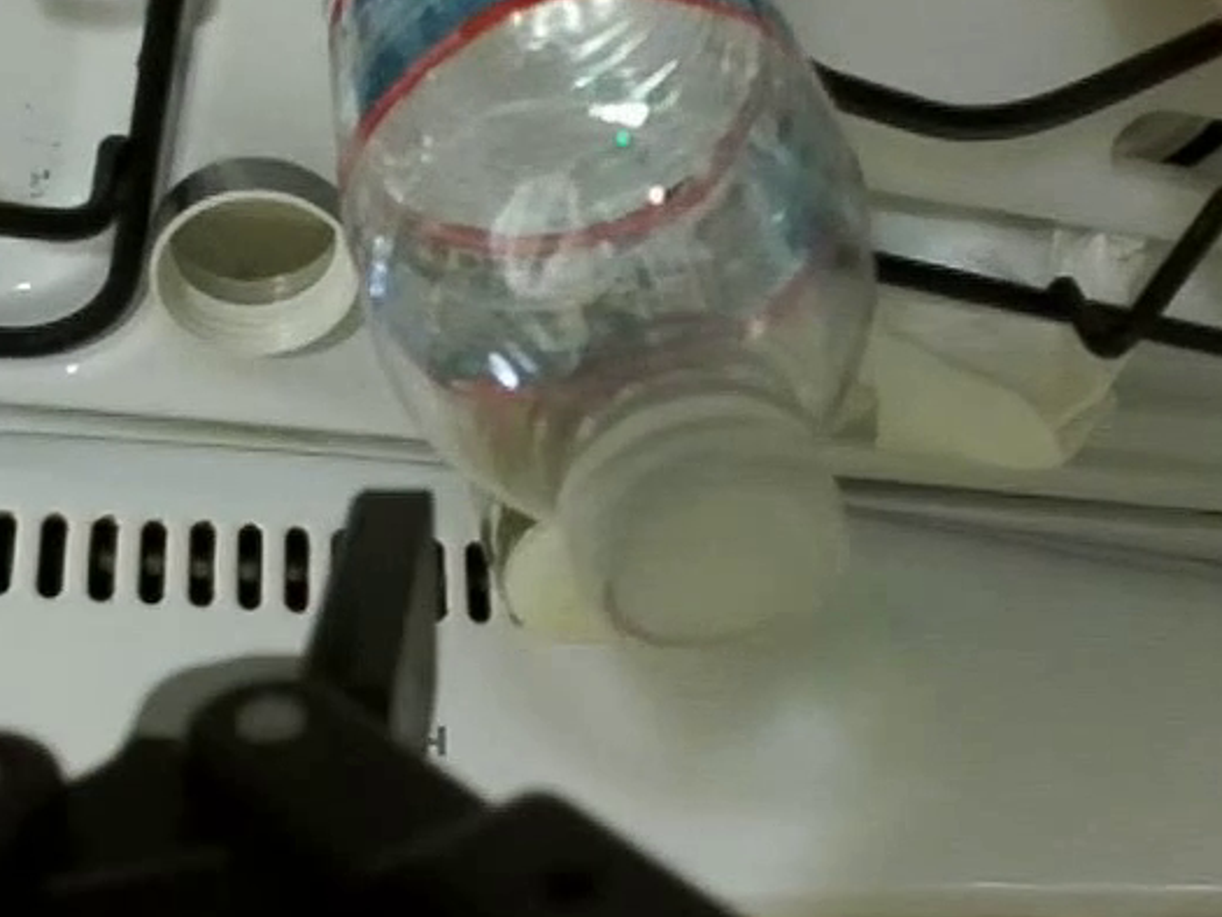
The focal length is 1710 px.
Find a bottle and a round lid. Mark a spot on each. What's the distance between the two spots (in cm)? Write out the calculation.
Bottle: at (608, 222), depth ≈ 18.5 cm
Round lid: at (701, 494), depth ≈ 17.1 cm
Offset in the image plane ≈ 3.0 cm
Depth offset = 18.5 - 17.1 = 1.4 cm
Total distance = sqrt(offset in the image plane^2 + depth offset^2) = sqrt(3.0^2 + 1.4^2) = 3.3 cm
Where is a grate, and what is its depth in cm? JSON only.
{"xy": [164, 564], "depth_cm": 38.8}
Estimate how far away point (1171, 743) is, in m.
0.454
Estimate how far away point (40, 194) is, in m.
0.378
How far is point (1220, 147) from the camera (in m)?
0.404
